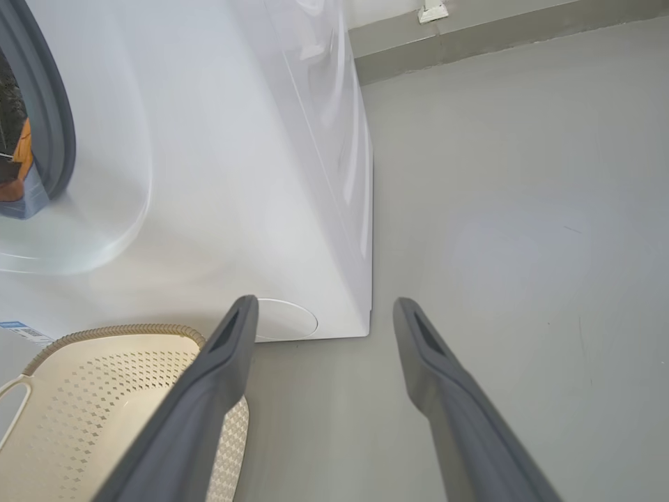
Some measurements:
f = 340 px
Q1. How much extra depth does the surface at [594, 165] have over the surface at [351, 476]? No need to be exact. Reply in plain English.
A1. The surface at [594, 165] is 156 mm farther back.

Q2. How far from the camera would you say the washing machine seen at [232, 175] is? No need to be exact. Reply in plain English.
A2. It's roughly 232 mm from the lens.

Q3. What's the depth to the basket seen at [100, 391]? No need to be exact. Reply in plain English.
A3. Maybe 451 mm.

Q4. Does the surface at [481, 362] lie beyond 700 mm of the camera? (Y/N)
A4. N

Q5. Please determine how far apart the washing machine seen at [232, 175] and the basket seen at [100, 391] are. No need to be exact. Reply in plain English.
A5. Just about 419 mm.

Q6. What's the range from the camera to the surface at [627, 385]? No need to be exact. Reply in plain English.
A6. 336 mm, roughly.

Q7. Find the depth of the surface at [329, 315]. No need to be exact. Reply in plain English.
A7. 381 mm, roughly.

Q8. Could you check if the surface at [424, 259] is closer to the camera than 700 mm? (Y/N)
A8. Y

